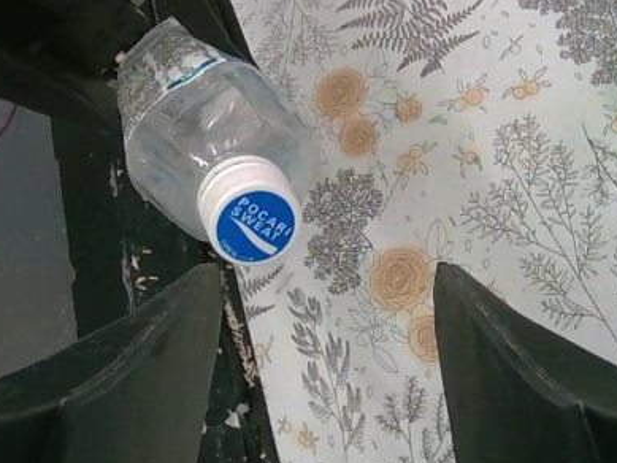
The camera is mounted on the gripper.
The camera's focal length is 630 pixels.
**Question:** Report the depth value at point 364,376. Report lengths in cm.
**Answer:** 37.7

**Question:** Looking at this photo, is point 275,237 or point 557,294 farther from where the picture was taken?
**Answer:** point 557,294

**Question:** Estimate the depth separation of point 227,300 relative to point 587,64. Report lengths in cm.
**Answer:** 8.6

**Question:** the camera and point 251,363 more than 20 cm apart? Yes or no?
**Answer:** Yes

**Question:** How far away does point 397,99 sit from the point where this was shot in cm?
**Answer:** 42.4

